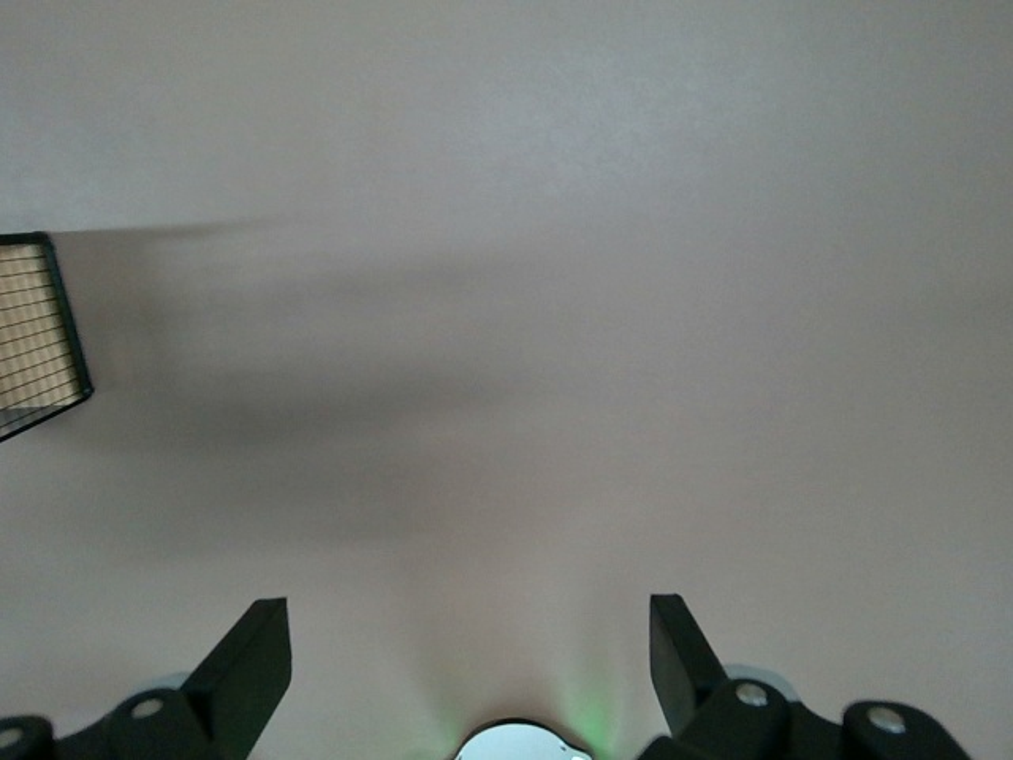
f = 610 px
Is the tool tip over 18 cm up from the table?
yep
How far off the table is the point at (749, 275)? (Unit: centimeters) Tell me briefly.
Measured up from the table, the point at (749, 275) is at 0.0 cm.
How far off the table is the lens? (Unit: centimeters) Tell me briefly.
The camera is 57.7 cm above the table.
